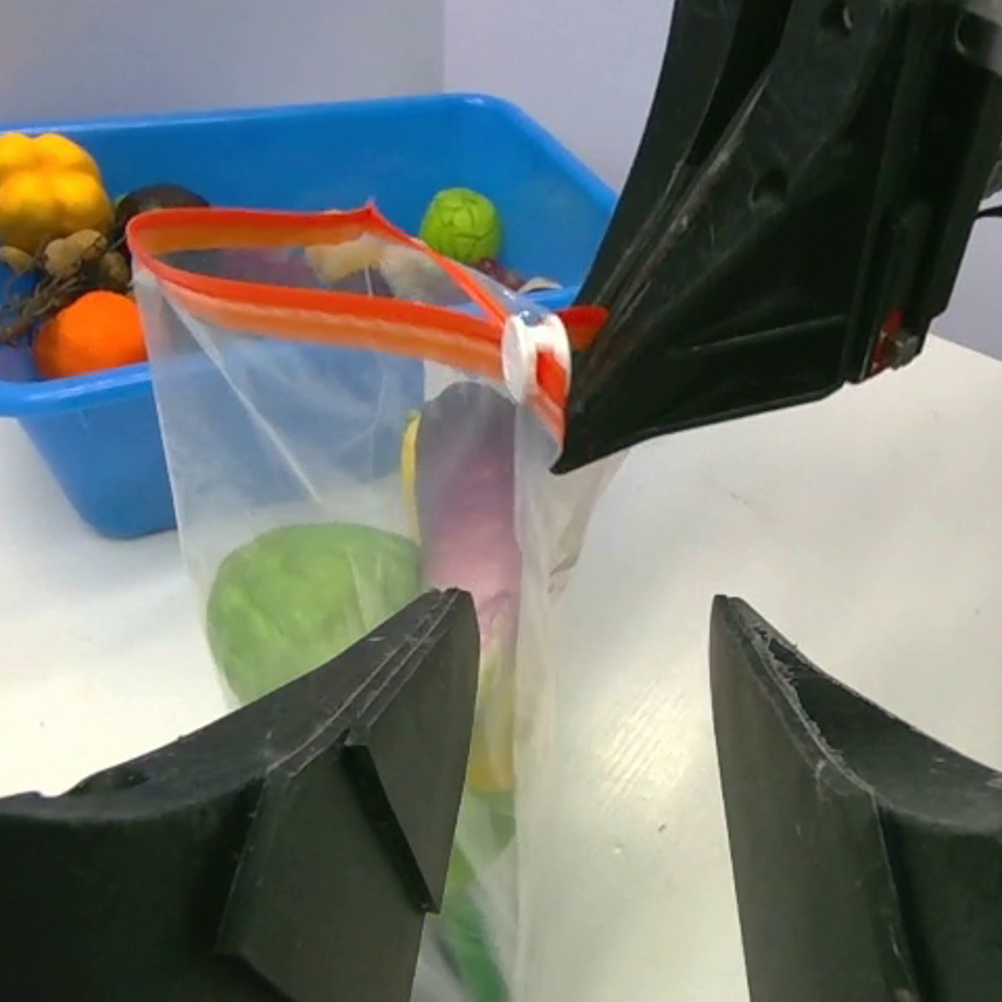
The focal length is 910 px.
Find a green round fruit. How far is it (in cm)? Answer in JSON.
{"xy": [460, 224], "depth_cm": 69.1}
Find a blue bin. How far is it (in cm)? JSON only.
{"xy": [314, 157], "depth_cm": 66.5}
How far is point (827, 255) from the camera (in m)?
0.201
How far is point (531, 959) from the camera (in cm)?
37.0
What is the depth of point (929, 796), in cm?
7.0
